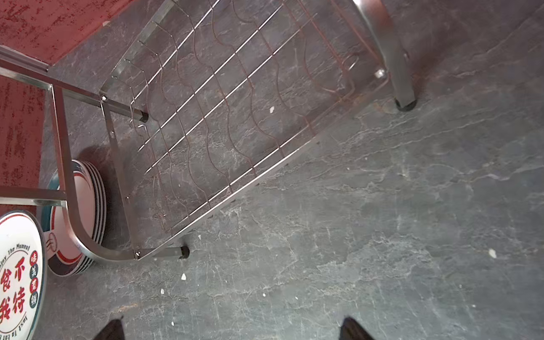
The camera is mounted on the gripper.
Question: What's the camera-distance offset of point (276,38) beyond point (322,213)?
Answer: roughly 0.055 m

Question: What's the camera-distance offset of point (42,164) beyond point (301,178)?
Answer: roughly 0.311 m

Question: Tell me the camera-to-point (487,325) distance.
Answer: roughly 0.239 m

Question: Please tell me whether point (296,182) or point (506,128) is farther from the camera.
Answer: point (296,182)

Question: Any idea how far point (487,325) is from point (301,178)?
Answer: roughly 0.183 m

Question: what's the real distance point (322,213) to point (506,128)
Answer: roughly 0.156 m

